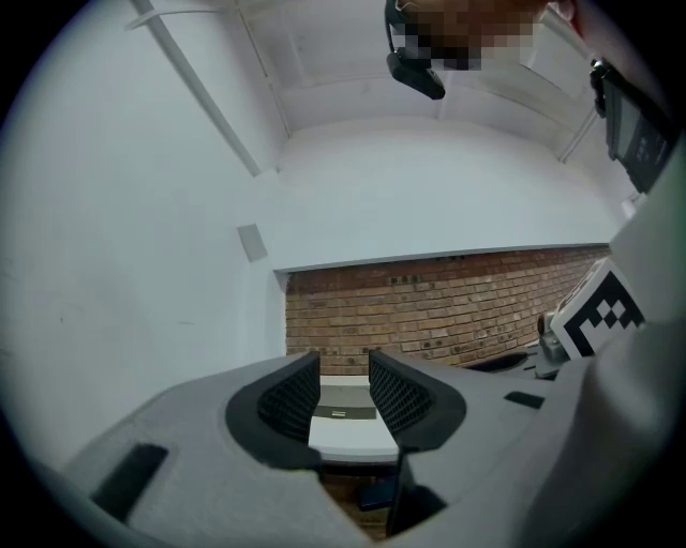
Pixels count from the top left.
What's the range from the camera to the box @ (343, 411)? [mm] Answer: 422 mm
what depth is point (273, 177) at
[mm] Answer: 1052 mm
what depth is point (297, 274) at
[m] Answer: 1.113 m
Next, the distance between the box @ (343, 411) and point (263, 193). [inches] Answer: 49.2 in
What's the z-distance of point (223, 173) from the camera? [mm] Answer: 749 mm
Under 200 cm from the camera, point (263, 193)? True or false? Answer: true
